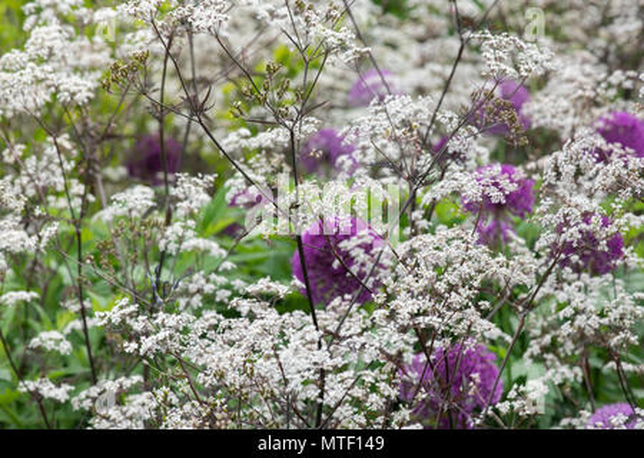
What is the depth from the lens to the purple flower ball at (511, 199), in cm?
369.5
